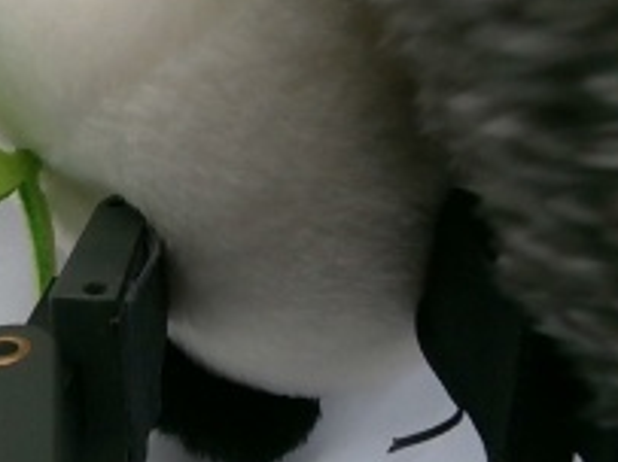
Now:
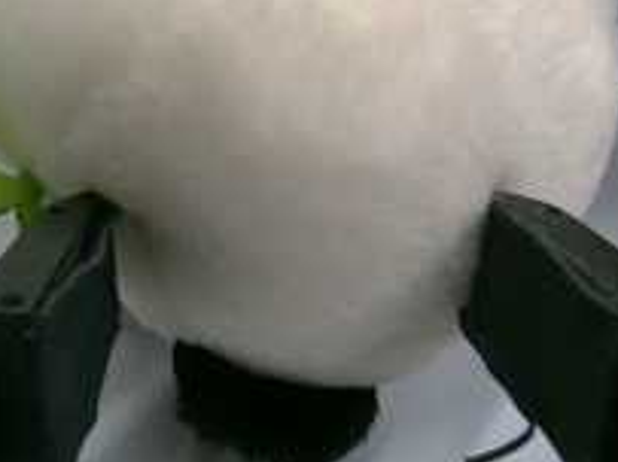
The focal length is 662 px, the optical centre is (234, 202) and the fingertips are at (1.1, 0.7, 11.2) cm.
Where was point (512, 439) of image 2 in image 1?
[441, 422]
